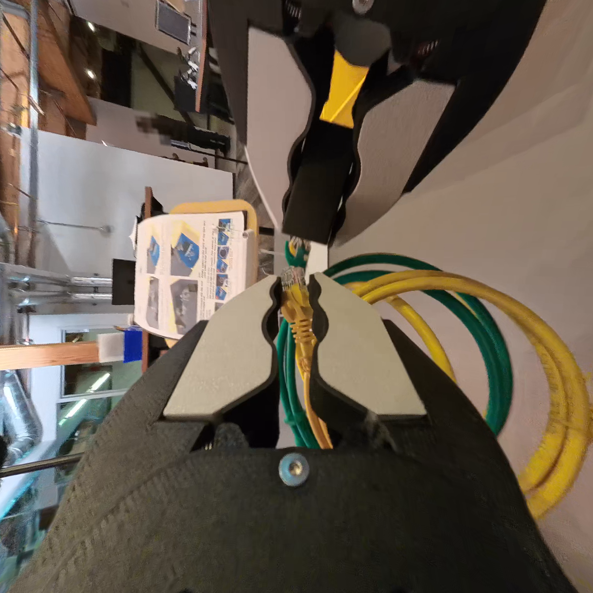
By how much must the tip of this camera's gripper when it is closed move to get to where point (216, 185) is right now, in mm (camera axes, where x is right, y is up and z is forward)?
(-1494, 2069, 4530)

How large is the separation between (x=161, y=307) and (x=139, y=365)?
5355 millimetres

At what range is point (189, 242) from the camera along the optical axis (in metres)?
0.550

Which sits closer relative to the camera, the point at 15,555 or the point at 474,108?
the point at 474,108

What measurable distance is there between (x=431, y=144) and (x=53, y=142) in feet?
18.515

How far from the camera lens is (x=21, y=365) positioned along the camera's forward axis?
7.098ft

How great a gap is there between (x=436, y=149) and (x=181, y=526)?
0.132 metres

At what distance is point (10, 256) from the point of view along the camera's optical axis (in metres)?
2.789

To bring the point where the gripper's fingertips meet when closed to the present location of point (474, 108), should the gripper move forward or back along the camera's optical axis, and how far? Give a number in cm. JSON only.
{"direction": "back", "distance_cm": 5.9}

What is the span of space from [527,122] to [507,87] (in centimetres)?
4.7

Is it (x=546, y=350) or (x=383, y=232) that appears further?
(x=383, y=232)

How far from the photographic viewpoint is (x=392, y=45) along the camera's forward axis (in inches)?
3.03

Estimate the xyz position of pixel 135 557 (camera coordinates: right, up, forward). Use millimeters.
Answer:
(-25, -41, 39)

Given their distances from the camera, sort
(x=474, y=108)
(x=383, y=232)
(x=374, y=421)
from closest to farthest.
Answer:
(x=374, y=421) → (x=474, y=108) → (x=383, y=232)

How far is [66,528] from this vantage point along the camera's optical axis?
45 mm

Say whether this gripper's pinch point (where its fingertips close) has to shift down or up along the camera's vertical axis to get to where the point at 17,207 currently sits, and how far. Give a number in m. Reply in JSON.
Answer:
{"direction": "up", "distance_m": 1.068}

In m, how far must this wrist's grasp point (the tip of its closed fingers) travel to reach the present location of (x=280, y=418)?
0.721

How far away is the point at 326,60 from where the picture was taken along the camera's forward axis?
0.099 meters

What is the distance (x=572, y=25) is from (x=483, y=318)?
0.910 feet

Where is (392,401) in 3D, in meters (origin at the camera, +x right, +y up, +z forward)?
(0.025, -0.028, 0.066)

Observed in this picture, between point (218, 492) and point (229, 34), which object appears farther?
point (229, 34)

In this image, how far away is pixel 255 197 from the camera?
3.616 metres

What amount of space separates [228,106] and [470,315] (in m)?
3.297

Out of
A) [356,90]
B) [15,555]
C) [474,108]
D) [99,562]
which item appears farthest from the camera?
[15,555]

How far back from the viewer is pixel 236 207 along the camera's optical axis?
508 millimetres

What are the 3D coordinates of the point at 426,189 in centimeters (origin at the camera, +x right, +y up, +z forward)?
(16.9, 14.0, 32.5)

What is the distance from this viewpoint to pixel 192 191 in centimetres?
449.5
